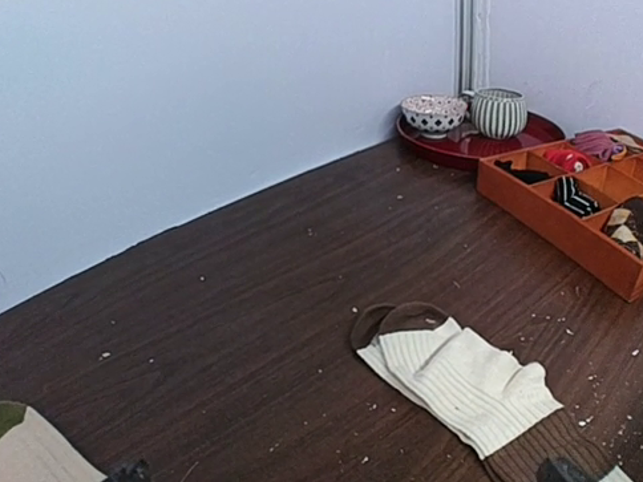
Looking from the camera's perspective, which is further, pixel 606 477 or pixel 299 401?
pixel 299 401

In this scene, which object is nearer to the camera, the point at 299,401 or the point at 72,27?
the point at 299,401

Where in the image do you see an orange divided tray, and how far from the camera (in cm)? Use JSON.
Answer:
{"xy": [557, 242], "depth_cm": 46.7}

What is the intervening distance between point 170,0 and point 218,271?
33.4cm

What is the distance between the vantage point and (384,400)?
334 mm

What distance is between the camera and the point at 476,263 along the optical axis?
46.2cm

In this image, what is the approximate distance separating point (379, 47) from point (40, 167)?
1.791 ft

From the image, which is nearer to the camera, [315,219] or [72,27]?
[72,27]

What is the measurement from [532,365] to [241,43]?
51.3 centimetres

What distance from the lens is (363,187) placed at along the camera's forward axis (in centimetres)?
62.7

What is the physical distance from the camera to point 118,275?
0.51 meters

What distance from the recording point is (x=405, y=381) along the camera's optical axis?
33.3 cm

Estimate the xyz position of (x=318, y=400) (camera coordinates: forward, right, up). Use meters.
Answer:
(0.341, -0.003, -0.127)

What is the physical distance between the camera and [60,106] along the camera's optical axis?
1.447 feet

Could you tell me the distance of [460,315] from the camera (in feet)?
1.32

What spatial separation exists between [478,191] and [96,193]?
50.4 cm

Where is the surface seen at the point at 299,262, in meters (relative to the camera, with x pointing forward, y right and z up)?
(0.497, -0.024, -0.024)

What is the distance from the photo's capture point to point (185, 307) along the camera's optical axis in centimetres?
45.1
